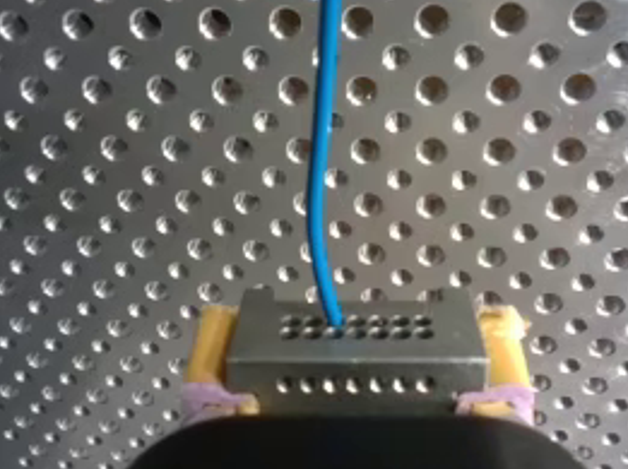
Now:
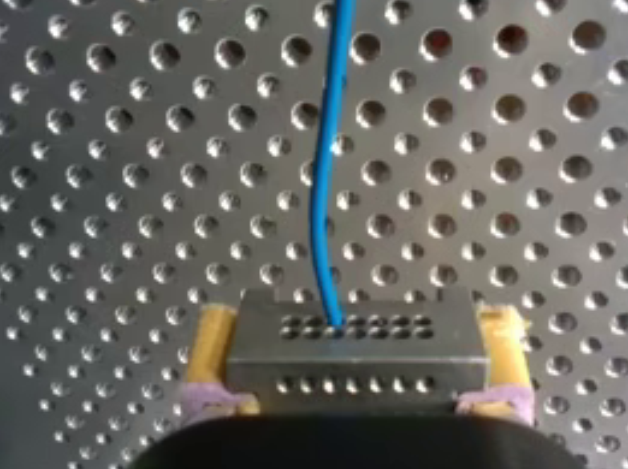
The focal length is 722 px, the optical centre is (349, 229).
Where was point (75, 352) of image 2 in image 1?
[52, 325]
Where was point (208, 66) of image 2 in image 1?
[191, 36]
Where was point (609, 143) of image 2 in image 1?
[605, 126]
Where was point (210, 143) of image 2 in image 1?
[193, 116]
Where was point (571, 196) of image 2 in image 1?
[563, 178]
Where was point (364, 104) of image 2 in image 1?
[355, 80]
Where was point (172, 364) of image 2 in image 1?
[151, 338]
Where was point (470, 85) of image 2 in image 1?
[465, 64]
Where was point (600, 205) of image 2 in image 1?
[592, 189]
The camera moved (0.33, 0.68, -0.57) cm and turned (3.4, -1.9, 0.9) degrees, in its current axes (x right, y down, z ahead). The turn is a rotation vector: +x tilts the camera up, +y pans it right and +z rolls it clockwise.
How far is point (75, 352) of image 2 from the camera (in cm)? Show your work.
Same point in image 1: (52, 325)
Lens distortion: small
Without the rotation = (52, 325) rotated by (-3.4, 1.9, -0.9) degrees = (79, 372)
Disparity in y = 372 - 352 = 20 px
Pixels from centre = 372 - 229 = 143 px
Depth = (focal length × move down - pixels from centre × move ahead) / disparity = (722 × 0.68 - 143 × (-0.57)) / 20 = (490.96 - (-81.51)) / 20 = 572.47 / 20 = 28.6 cm
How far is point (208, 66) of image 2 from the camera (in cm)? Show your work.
Same point in image 1: (191, 36)
Lens distortion: small
Without the rotation = (191, 36) rotated by (-3.4, 1.9, -0.9) degrees = (215, 85)
Disparity in y = 85 - 66 = 19 px
Pixels from centre = 85 - 229 = -144 px
Depth = (focal length × move down - pixels from centre × move ahead) / disparity = (722 × 0.68 - (-144) × (-0.57)) / 19 = (490.96 - 82.08) / 19 = 408.88 / 19 = 21.5 cm
